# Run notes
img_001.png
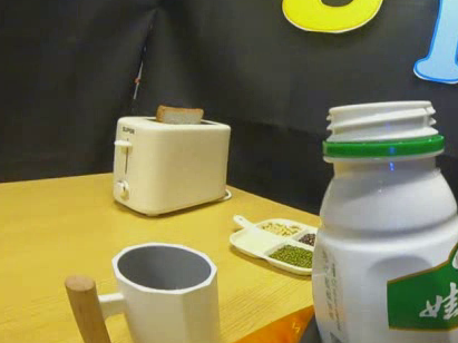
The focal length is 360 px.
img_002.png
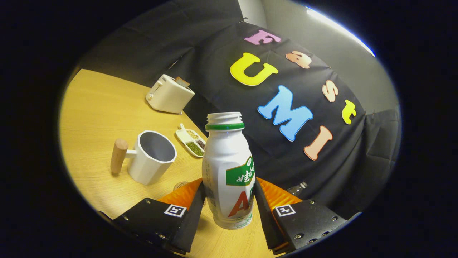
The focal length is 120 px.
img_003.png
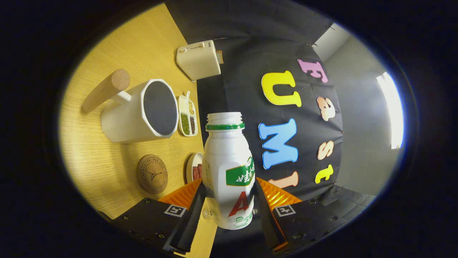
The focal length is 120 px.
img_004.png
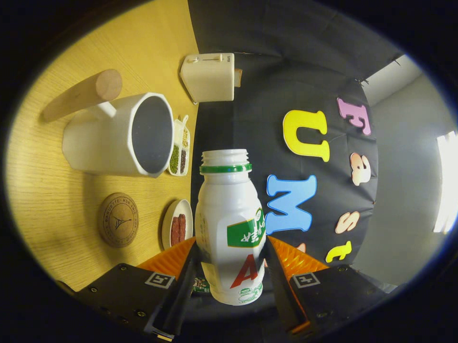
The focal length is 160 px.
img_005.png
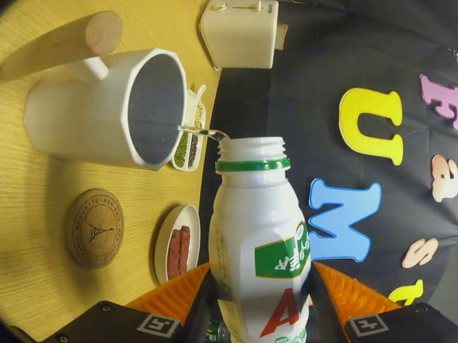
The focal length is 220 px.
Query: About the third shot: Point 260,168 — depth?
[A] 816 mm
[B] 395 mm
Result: A
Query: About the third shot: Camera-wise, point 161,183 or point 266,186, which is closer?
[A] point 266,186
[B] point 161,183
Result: A
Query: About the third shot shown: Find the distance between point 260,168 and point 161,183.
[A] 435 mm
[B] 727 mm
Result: B
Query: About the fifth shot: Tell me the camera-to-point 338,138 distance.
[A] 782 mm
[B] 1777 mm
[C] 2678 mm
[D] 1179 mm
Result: A
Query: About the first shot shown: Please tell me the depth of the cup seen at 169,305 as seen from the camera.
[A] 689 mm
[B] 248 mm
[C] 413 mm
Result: B
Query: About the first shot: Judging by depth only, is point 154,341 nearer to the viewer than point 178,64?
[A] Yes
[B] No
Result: A
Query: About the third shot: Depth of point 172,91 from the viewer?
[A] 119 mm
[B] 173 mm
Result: B
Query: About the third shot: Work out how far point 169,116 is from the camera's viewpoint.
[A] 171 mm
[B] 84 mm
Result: A
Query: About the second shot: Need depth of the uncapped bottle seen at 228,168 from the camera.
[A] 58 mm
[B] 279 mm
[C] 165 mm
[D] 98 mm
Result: D
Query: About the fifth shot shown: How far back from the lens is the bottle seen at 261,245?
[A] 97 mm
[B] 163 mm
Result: A
